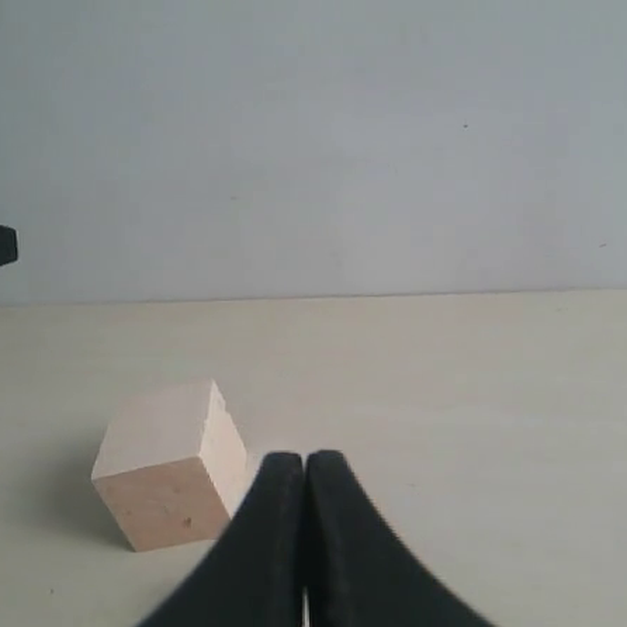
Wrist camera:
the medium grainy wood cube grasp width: 4.4 inches
